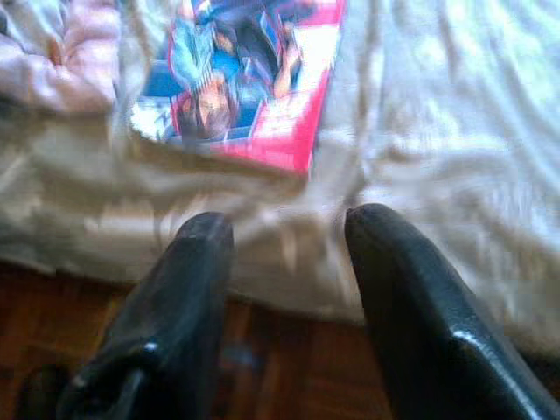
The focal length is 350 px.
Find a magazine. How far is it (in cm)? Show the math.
Pixel: (236, 87)
Edges: (159, 54), (325, 87)
Span in pixels = √((325 − 159)² + (87 − 54)²) = 169 px
Physical span ≈ 14.9 cm
Distance from the camera = focal length × physical span / span in pixels = 350 × 14.9 / 169 = 30.9 cm
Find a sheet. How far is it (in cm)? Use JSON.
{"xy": [440, 129], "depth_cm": 30.9}
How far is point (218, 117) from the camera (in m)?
0.294
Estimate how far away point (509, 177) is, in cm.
29.9
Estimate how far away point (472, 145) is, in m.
0.305
